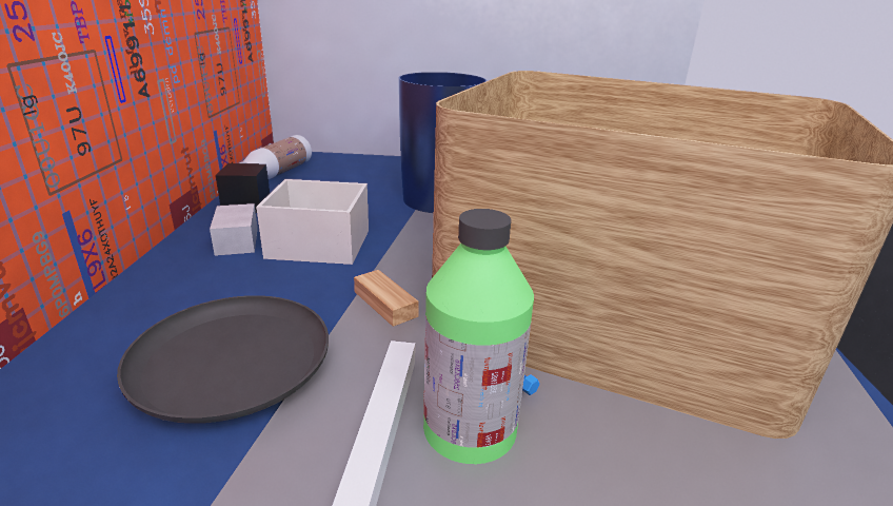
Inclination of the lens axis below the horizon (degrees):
27
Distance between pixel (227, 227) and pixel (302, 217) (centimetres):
9
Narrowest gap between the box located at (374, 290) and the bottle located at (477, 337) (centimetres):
10
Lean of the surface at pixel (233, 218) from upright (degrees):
90
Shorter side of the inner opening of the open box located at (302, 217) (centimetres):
8
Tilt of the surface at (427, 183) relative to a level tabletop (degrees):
87
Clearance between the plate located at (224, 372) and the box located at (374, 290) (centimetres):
6
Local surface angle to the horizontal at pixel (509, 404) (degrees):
90
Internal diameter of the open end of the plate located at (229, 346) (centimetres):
15
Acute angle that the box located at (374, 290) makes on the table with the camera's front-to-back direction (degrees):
38
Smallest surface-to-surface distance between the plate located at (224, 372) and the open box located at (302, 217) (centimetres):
10
